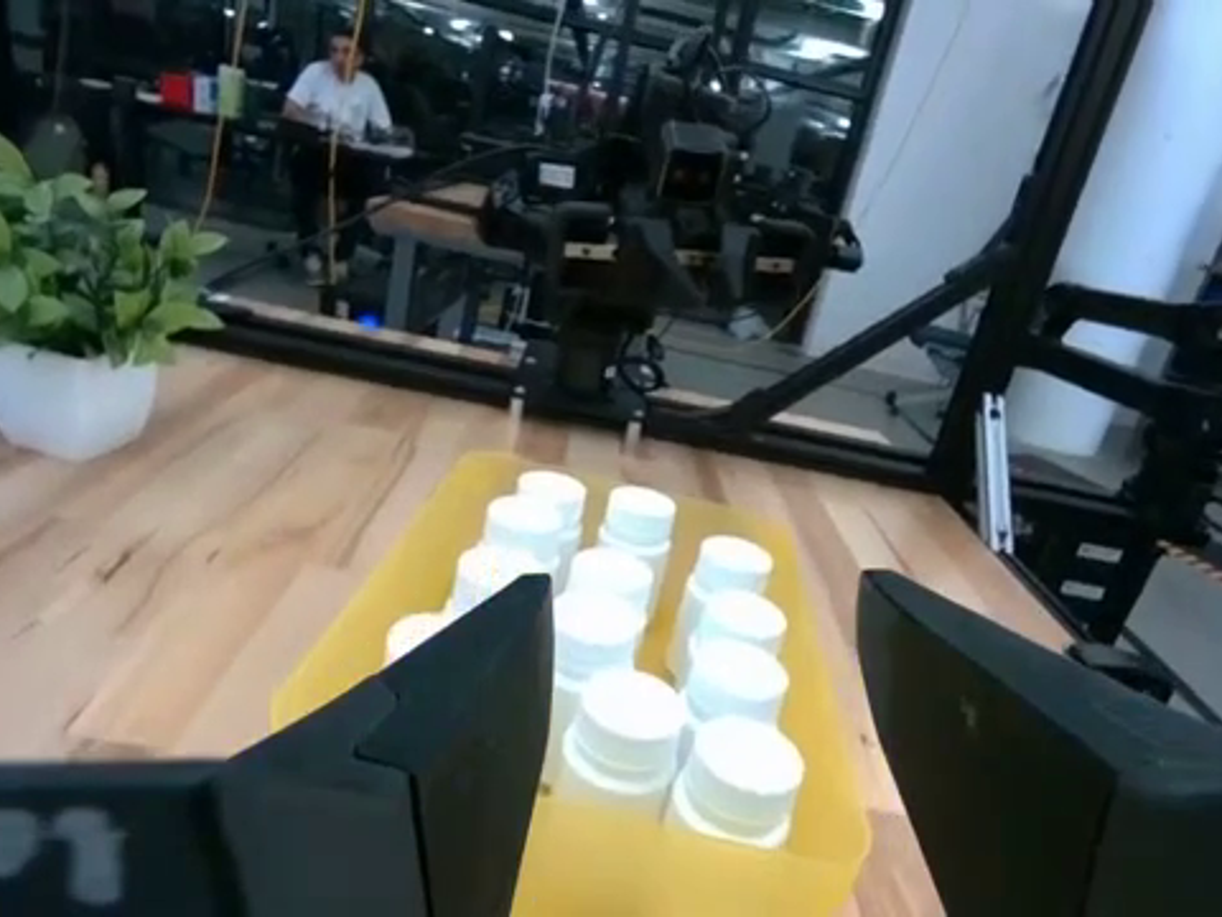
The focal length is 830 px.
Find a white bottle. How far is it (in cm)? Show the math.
Position in the image: (739, 785)
Endpoints: (685, 766), (796, 794)
Size in the image = √((796 − 685)² + (794 − 766)²) = 114 px
Actual size ≈ 3.5 cm
Depth = focal length × actual size ÷ size in the image = 830 × 3.5 ÷ 114 = 25.5 cm
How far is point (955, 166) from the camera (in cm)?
381.7
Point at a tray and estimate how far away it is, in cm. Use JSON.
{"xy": [614, 864], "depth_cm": 23.0}
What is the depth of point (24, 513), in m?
0.42
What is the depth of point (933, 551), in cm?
66.2
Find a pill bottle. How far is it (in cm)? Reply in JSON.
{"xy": [739, 683], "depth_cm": 29.7}
